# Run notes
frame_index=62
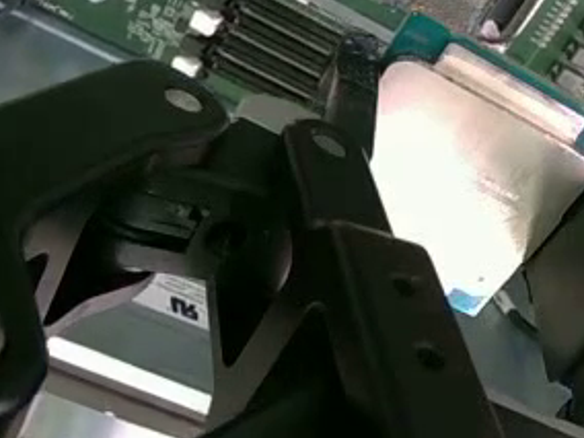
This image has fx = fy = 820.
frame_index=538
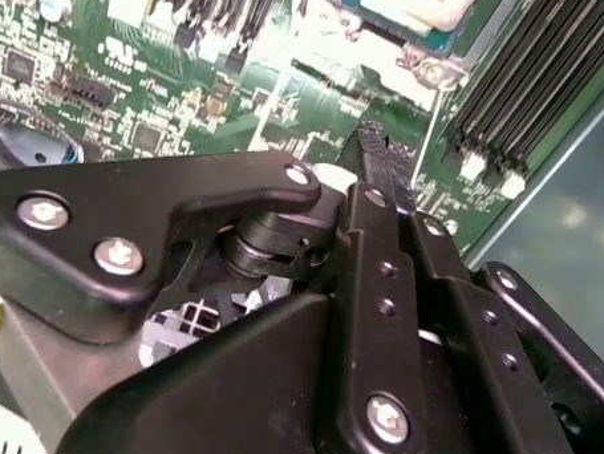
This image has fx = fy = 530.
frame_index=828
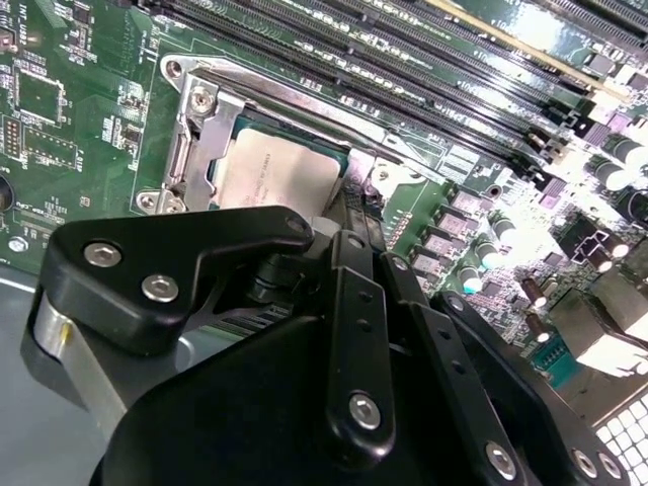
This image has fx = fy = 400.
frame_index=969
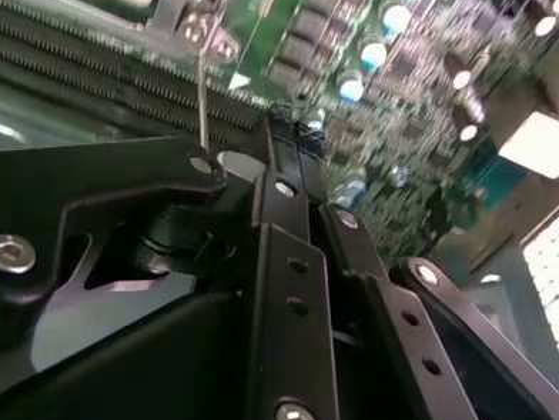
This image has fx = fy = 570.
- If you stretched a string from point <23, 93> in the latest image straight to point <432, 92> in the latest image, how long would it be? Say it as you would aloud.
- Six inches
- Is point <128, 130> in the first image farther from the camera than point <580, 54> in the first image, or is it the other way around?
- Point <580, 54> in the first image
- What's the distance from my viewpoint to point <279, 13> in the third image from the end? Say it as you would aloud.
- Eight inches
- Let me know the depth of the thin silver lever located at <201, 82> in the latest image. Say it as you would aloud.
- Eight inches
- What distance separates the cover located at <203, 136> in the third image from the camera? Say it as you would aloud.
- Six inches
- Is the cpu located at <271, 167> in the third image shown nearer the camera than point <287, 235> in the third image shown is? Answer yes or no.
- No
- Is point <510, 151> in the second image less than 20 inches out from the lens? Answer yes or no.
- Yes
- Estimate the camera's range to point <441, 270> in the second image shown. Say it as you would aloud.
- Four inches
